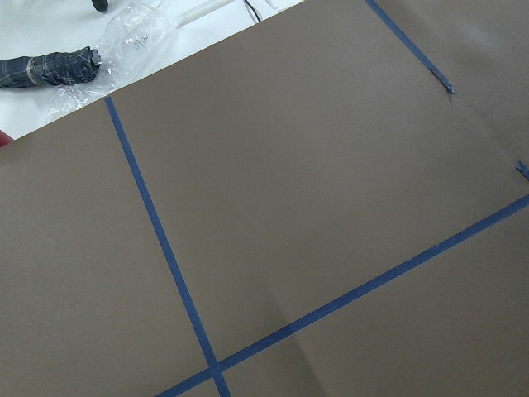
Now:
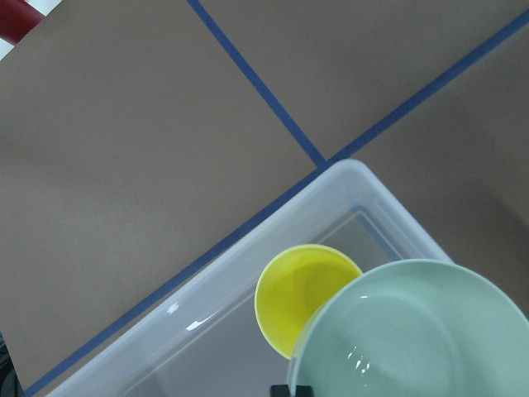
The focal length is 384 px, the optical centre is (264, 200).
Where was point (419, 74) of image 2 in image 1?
[305, 303]
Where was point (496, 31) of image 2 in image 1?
[368, 282]
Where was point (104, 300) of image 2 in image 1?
out of view
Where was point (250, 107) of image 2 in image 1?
[164, 293]
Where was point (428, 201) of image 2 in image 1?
out of view
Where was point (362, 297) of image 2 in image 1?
out of view
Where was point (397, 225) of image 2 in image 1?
out of view
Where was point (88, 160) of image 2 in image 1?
[3, 303]
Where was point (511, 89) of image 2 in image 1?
[371, 336]
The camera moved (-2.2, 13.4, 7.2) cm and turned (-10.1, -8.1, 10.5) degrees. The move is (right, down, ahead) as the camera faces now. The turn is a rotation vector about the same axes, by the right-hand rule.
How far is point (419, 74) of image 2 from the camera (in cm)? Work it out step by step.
Same point in image 1: (305, 303)
Lens distortion: small
With the camera's turn undone = (305, 303) rotated by (10.1, 8.1, -10.5) degrees = (371, 221)
Parallax in y = 221 - 74 = 147 px
Pixels from centre = 221 - 200 = 21 px
Depth = (focal length × move down - pixels from centre × move ahead) / parallax = (384 × 13.4 - 21 × 7.2) / 147 = (5145.6 - 151.2) / 147 = 4994.4 / 147 = 34.0 cm
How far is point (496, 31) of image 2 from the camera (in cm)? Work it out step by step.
Same point in image 1: (368, 282)
Lens distortion: small
With the camera's turn undone = (368, 282) rotated by (10.1, 8.1, -10.5) degrees = (434, 190)
Parallax in y = 190 - 31 = 159 px
Pixels from centre = 190 - 200 = -10 px
Depth = (focal length × move down - pixels from centre × move ahead) / parallax = (384 × 13.4 - (-10) × 7.2) / 159 = (5145.6 - (-72)) / 159 = 5217.6 / 159 = 32.8 cm
